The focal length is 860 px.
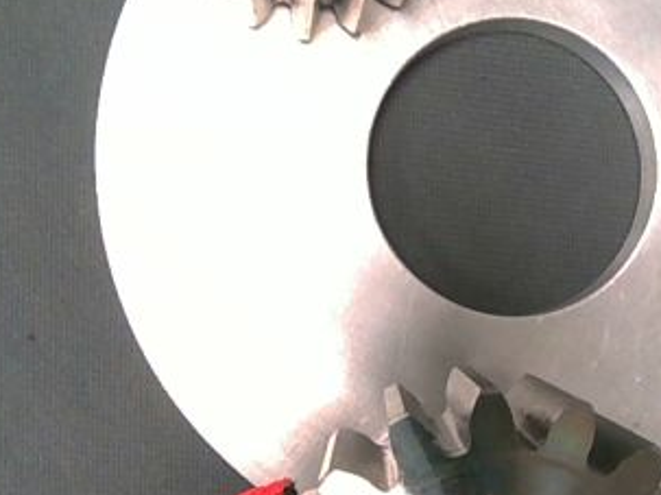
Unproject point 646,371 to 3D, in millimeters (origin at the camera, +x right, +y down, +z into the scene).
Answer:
(56, 22, 147)

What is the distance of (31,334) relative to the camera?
0.479 feet

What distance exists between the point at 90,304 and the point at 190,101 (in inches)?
1.49

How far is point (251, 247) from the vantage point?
0.145m

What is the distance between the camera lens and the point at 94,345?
0.480 ft

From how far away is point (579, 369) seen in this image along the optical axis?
146mm

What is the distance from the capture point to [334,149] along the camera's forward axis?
14.6cm

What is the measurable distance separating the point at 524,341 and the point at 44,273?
3.23 inches

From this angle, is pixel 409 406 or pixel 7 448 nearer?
pixel 409 406

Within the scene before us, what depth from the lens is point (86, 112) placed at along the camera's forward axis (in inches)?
5.79

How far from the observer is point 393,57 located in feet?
0.481

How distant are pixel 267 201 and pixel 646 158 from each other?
0.224 ft

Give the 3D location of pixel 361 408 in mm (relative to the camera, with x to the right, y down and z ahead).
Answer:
(5, 28, 144)

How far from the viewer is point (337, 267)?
0.145 meters

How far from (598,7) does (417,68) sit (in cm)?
3.4

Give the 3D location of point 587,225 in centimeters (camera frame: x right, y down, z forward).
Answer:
(4.7, -0.4, 15.3)

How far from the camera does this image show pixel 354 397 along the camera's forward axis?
0.144m

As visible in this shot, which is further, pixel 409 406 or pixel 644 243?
pixel 644 243

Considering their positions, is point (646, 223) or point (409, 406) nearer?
point (409, 406)

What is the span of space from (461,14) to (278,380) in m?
0.070

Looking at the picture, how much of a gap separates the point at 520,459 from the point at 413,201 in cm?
7.9
